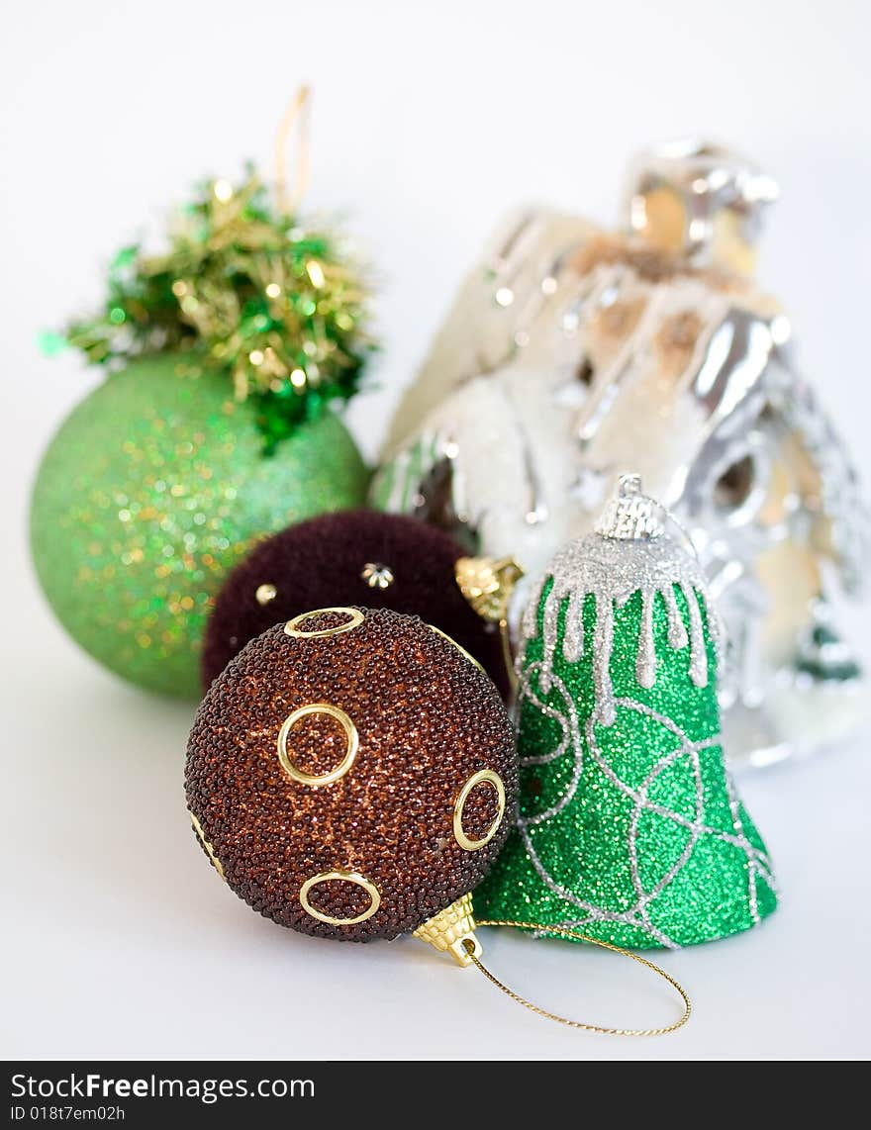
Compute the depth of the gold hanging loop at (594, 941) in camera coordinates. Answer: 15.4 inches.
Need the green glitter bell ornament at (198, 427)'s length. Answer: 4.3 inches.
Does the brown beaded ball ornament at (352, 774) stretch wider than 1 inch? Answer: Yes.
Judging by the image, how wide do you think the green glitter bell ornament at (198, 427) is? Answer: 3.1 inches.
Looking at the picture, what's the actual width of the silver glitter cap at (631, 514)? Answer: 0.4 inches.
what is distance of the brown beaded ball ornament at (352, 774) to the camera Answer: 14.4 inches.
Work out which of the silver glitter cap at (631, 514) and the green glitter bell ornament at (198, 427) is closer to the camera. Answer: The silver glitter cap.
Let me know the depth of the dark maroon velvet ball. Answer: 16.4 inches.
